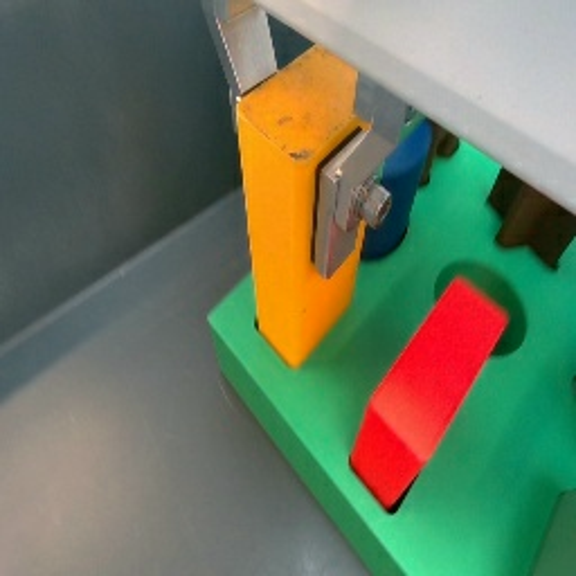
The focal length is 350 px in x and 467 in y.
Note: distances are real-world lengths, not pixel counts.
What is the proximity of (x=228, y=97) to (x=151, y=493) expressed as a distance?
0.227m

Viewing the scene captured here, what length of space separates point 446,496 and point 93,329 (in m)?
0.241

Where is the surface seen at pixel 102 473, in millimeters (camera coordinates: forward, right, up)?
(212, -109, -85)

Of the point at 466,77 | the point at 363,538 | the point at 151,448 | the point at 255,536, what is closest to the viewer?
the point at 466,77

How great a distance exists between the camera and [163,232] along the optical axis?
29.4 centimetres

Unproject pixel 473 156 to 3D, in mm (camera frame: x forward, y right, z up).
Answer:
(271, 149, 77)

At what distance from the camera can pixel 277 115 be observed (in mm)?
122

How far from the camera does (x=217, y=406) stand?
0.232m

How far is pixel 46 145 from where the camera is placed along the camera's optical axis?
0.227 metres

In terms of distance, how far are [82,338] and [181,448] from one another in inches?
4.01

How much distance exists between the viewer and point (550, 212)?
0.685 feet

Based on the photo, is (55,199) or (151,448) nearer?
(151,448)

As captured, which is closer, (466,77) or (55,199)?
(466,77)

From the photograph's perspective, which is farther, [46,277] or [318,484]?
[46,277]

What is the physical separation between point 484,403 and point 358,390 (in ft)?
0.213

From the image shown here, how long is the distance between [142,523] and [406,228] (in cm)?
21.1

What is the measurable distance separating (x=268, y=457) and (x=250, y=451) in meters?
0.012

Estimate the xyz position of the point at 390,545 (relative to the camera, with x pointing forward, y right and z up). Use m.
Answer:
(0.153, 0.048, -0.085)

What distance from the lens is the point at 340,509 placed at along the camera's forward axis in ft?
0.582

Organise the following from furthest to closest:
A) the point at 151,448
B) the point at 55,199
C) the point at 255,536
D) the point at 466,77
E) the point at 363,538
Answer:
the point at 55,199, the point at 151,448, the point at 255,536, the point at 363,538, the point at 466,77

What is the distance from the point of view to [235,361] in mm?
207

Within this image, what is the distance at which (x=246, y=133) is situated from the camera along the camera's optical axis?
4.91 inches

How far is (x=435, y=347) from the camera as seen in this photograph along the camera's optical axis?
0.452ft
